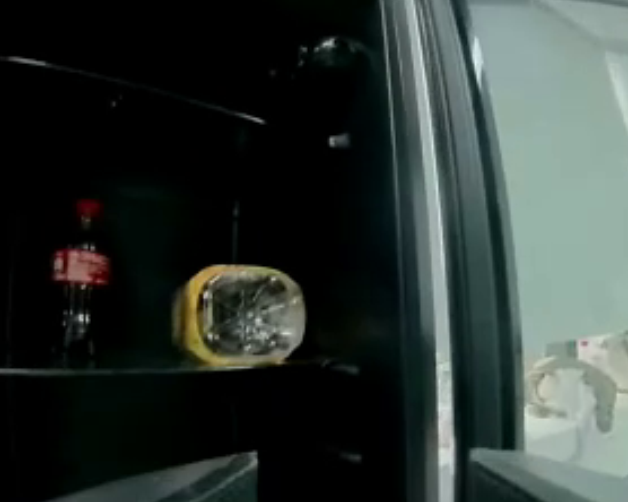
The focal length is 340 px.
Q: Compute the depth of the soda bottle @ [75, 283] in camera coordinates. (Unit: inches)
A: 12.4 in
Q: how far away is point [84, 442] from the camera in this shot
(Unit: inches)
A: 13.3 in
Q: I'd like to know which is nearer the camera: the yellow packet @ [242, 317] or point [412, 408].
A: point [412, 408]
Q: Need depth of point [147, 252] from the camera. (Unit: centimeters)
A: 43.1 cm
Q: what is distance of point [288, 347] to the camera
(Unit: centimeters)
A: 30.8 cm
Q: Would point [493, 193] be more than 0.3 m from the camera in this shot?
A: no
